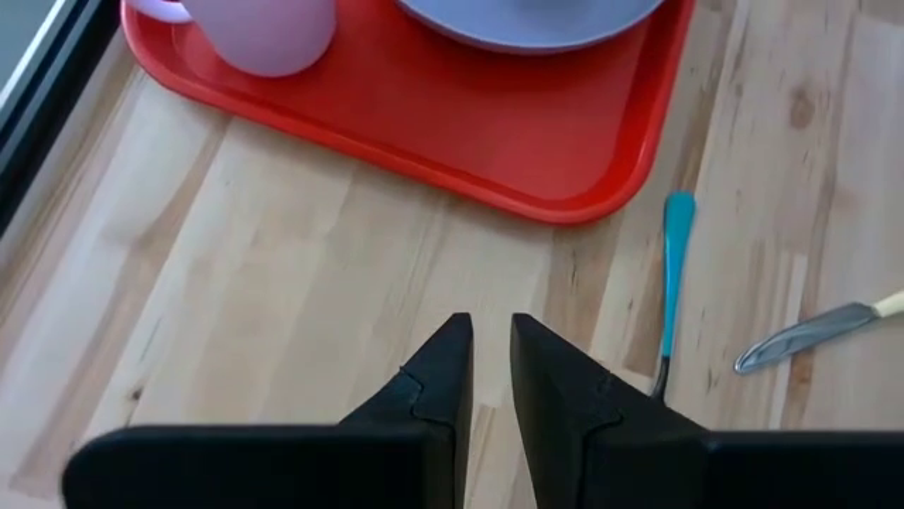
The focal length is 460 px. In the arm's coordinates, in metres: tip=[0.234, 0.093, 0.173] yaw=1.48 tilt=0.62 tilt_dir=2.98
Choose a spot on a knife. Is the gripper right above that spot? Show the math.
Knife: at (849, 317)
Spot straight below the gripper: (458, 367)
Error right in the image ≈ 0.260 m
Error up in the image ≈ 0.032 m
Image right, in the arm's axes = (cos(yaw), sin(yaw)) = (cos(1.48), sin(1.48)) = (0.091, 0.996)
Image up, in the arm's axes = (-sin(yaw), cos(yaw)) = (-0.996, 0.091)
Move = error right × image right + error up × image up = 0.260 × (0.091, 0.996) + 0.032 × (-0.996, 0.091) = (-0.008, 0.262) m
Goal = tip + move = (0.234, 0.093) + (-0.008, 0.262) = (0.226, 0.355) m
Length of the move = √((-0.008)² + 0.262²) = 0.262 m
Lined up (within 0.02 m)? 0.262 ≥ 0.02, so no
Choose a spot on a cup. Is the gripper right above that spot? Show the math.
Cup: at (269, 34)
Spot straight below the gripper: (458, 367)
Error right in the image ≈ -0.109 m
Error up in the image ≈ 0.177 m
Image right, in the arm's axes = (cos(yaw), sin(yaw)) = (cos(1.48), sin(1.48)) = (0.091, 0.996)
Image up, in the arm's axes = (-sin(yaw), cos(yaw)) = (-0.996, 0.091)
Move = error right × image right + error up × image up = -0.109 × (0.091, 0.996) + 0.177 × (-0.996, 0.091) = (-0.186, -0.092) m
Goal = tip + move = (0.234, 0.093) + (-0.186, -0.092) = (0.048, 0.001) m
Length of the move = √((-0.186)² + (-0.092)²) = 0.208 m
Lined up (within 0.02 m)? 0.208 ≥ 0.02, so no
